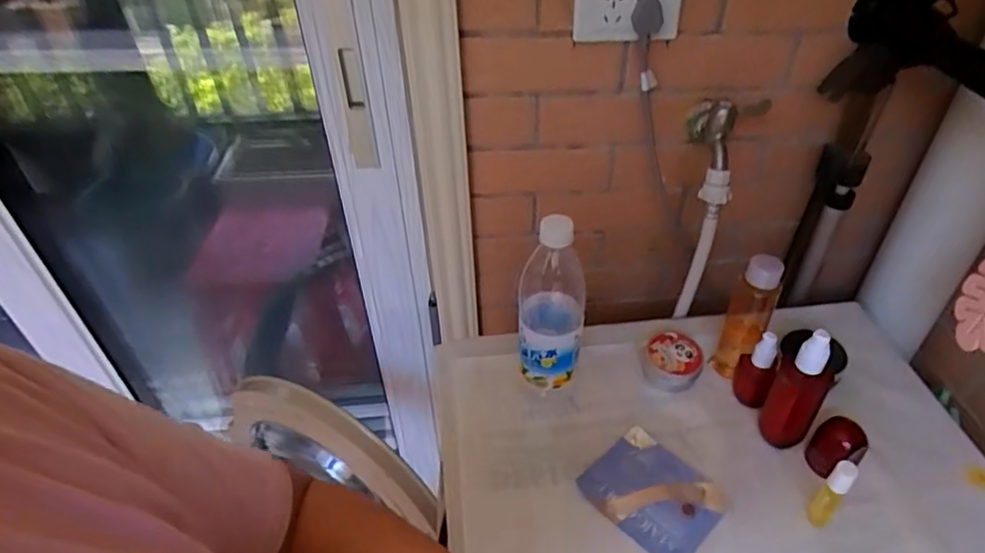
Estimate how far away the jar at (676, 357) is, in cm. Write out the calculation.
Endpoints: (641, 361), (704, 361)
Real size ≈ 7.5 cm
Apparent size = 704 − 641 = 63 px
Focal length ≈ 600 px
Distance = focal length × real size ÷ apparent size = 600 × 7.5 ÷ 63 = 71.4 cm
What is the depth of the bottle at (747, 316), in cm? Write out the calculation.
Endpoints: (771, 254), (725, 377)
Real size ≈ 14.8 cm
Apparent size = √((771 − 725)² + (377 − 254)²) = 131 px
Distance = focal length × real size ÷ apparent size = 600 × 14.8 ÷ 131 = 67.8 cm
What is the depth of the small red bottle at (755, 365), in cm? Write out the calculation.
Endpoints: (767, 331), (744, 405)
Real size ≈ 8.6 cm
Apparent size = √((767 − 744)² + (405 − 331)²) = 77 px
Distance = focal length × real size ÷ apparent size = 600 × 8.6 ÷ 77 = 67.0 cm
